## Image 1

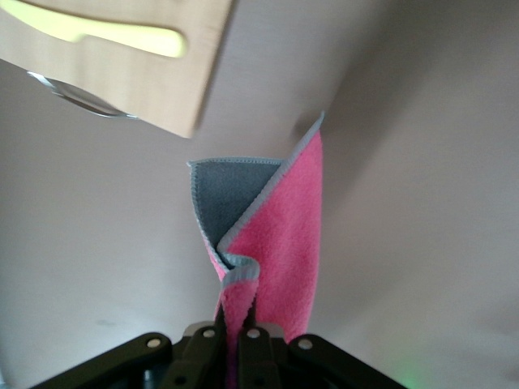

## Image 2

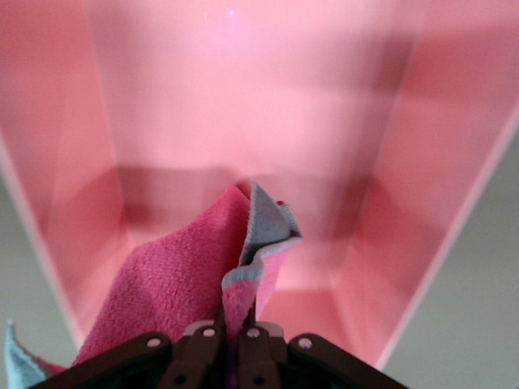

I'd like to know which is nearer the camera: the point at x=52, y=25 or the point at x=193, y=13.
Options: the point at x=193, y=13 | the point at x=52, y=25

the point at x=52, y=25

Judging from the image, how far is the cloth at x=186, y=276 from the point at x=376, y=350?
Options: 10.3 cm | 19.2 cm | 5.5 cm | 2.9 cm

19.2 cm

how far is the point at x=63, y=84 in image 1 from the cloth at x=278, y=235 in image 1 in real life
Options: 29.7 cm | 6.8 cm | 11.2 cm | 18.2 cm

29.7 cm

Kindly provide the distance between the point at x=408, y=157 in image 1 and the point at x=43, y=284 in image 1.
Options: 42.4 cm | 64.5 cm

64.5 cm

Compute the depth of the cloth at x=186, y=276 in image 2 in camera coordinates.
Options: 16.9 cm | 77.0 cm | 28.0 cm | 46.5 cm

16.9 cm

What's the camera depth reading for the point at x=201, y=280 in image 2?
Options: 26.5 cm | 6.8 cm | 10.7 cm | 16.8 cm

16.8 cm

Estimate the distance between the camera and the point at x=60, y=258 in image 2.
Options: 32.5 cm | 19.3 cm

19.3 cm

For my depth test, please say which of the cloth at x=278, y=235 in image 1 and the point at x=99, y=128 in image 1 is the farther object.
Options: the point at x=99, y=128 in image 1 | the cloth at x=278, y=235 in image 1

the point at x=99, y=128 in image 1

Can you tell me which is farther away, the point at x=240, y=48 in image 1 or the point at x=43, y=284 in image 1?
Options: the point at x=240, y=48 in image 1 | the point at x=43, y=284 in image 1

the point at x=43, y=284 in image 1

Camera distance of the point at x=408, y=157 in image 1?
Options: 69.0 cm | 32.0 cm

32.0 cm

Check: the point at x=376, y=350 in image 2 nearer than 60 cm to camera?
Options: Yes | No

Yes

